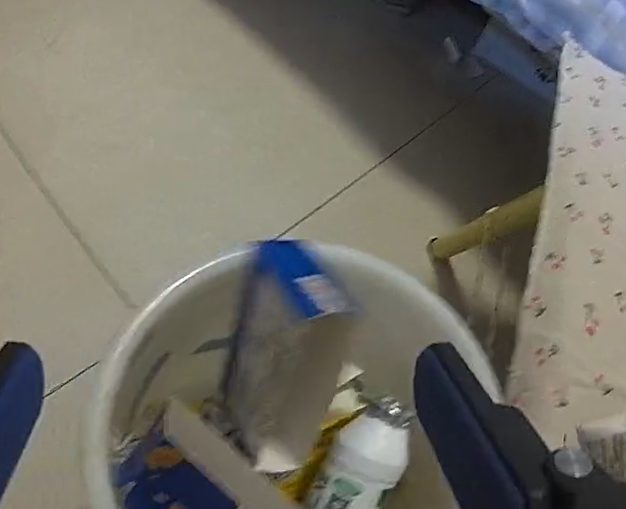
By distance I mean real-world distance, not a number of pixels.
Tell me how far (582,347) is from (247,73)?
596mm

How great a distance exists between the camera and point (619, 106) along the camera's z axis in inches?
15.80

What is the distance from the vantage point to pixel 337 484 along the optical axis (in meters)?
0.23

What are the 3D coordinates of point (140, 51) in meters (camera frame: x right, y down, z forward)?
(-0.231, -0.277, 0.700)

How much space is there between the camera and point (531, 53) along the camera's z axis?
2.858ft

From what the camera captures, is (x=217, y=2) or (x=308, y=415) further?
(x=217, y=2)

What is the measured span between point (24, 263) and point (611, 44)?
0.64 metres

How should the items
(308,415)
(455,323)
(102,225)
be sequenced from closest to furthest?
(308,415) → (455,323) → (102,225)

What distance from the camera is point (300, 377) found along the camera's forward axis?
0.757 ft

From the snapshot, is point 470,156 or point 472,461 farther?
point 470,156

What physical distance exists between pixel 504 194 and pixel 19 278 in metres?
0.64

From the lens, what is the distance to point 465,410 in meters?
0.10

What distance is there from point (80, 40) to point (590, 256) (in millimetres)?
679

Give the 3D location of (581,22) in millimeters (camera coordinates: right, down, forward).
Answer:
(284, -226, 490)

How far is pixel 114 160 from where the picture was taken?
606 mm

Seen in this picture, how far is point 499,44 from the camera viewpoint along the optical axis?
88.3 cm

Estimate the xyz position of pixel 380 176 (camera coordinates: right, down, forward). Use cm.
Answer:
(8.8, -9.9, 71.2)

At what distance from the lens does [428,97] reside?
32.30 inches

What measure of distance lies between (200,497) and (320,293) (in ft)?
0.34

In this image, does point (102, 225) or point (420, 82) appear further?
point (420, 82)

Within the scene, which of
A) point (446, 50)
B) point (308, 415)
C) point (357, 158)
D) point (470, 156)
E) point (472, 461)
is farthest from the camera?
point (446, 50)

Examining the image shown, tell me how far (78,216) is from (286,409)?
1.370 feet

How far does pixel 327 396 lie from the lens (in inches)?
9.13
